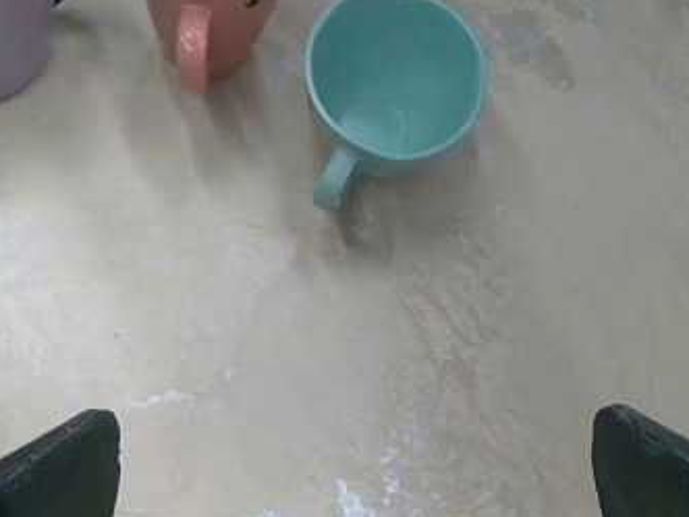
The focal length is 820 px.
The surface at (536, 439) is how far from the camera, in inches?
15.4 inches
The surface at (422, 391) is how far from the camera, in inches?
15.3 inches
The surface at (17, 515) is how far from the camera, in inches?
4.1 inches
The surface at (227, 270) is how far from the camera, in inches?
15.5 inches
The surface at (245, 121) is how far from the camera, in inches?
16.8 inches
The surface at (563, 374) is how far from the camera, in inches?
16.1 inches
